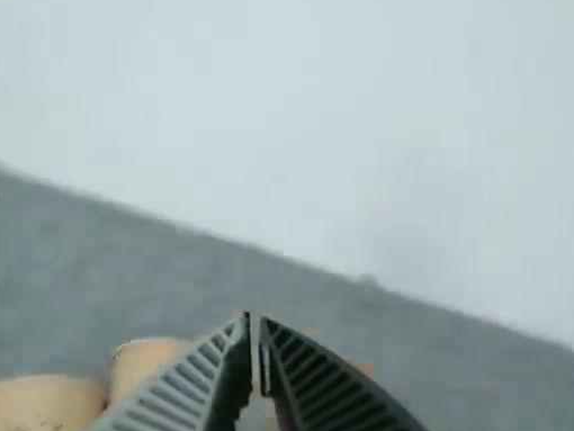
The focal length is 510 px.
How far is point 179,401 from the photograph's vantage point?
0.091m

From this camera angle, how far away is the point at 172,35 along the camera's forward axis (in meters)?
0.429

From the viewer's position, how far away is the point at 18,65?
422 mm

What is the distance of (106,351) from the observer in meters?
0.338

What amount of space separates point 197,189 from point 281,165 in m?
0.079

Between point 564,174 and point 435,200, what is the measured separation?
10.6cm

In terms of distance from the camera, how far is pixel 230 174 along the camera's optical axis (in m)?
0.455

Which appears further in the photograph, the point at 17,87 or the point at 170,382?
the point at 17,87

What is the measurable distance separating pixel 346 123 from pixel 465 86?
0.323 feet

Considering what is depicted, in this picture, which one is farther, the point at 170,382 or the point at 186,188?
the point at 186,188

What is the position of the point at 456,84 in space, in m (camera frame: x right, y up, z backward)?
(0.135, 0.104, -0.412)

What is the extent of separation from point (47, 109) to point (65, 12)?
0.079 metres

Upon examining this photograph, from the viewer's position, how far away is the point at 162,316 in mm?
365

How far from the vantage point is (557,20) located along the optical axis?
0.379 m

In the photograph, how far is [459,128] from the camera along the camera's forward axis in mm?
428

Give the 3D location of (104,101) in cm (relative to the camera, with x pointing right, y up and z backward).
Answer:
(-15.3, 9.5, -43.4)

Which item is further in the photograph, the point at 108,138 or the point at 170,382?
the point at 108,138

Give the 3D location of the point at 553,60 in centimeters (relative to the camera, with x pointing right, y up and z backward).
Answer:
(20.2, 11.7, -39.2)

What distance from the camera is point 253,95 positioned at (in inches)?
17.19

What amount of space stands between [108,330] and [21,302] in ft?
0.199

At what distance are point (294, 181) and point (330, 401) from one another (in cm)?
37.1
